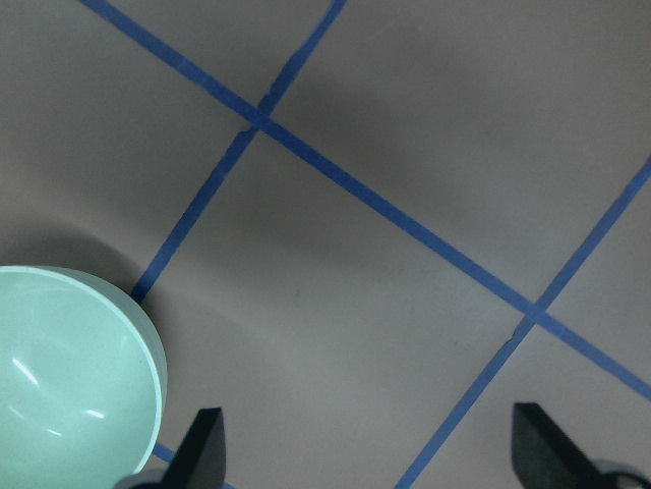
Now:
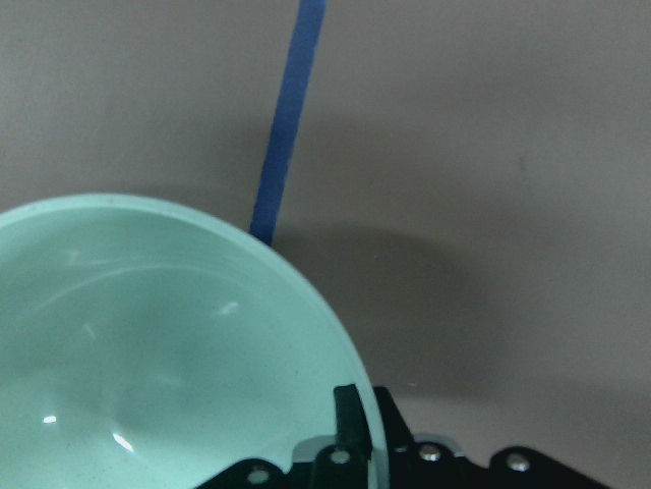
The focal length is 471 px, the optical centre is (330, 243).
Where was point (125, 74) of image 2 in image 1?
[93, 150]
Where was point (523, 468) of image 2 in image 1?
on the gripper
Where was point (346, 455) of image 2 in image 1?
moved
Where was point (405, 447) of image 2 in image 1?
on the gripper
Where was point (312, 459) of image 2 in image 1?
on the gripper
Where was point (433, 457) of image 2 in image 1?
on the gripper
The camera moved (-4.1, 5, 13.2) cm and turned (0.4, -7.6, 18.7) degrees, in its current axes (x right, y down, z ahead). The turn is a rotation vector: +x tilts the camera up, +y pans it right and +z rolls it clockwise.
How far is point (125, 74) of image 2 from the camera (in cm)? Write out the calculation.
Match in image 1: (93, 150)
Lens distortion: small
With the camera's turn undone = (93, 150) rotated by (-0.4, 7.6, -18.7) degrees = (151, 225)
Parallax in y = 225 - 74 = 151 px
Pixels from centre = 225 - 243 = -18 px
Depth = (focal length × move down - pixels from centre × move ahead) / parallax = (471 × 5 - (-18) × 13.2) / 151 = (2355 - (-237.6)) / 151 = 2592.6 / 151 = 17.2 cm
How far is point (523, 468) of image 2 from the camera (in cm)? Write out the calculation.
Match in image 1: it moves with the camera, so can't triangulate
Depth by eye ≈ 10.5 cm
